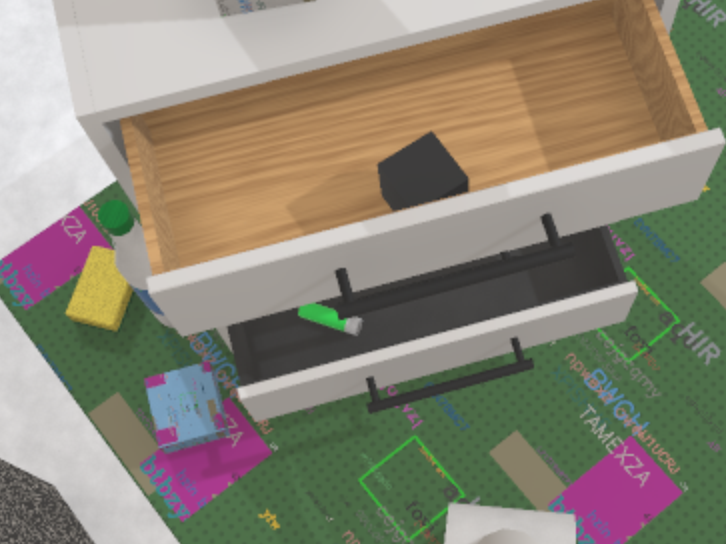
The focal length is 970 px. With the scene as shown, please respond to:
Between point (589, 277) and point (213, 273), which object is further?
point (589, 277)

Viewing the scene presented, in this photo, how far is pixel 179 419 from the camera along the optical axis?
109.2 cm

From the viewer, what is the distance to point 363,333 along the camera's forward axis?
102.1 cm

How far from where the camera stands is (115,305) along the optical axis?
1.158m

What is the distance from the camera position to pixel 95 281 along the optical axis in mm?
1172

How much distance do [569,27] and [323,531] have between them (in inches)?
22.96

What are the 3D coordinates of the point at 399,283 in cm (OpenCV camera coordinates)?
(3.8, 1.2, 104.1)

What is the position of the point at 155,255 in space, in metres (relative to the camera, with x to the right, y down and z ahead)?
(-0.139, -0.010, 0.671)

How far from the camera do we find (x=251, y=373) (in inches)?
38.72

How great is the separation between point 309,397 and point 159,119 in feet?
1.048

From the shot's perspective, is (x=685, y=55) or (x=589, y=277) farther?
(x=685, y=55)

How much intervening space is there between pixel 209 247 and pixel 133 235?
26.8 centimetres

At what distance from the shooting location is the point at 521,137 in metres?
0.759

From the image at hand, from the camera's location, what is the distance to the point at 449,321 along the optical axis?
1.018m

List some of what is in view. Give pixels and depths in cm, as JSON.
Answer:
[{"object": "sponge", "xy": [101, 293], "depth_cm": 116.5}, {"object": "box", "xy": [187, 407], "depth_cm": 109.7}, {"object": "block", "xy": [421, 175], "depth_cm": 69.9}]

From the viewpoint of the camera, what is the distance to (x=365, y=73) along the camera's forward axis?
788 mm

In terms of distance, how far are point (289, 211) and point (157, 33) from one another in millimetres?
151
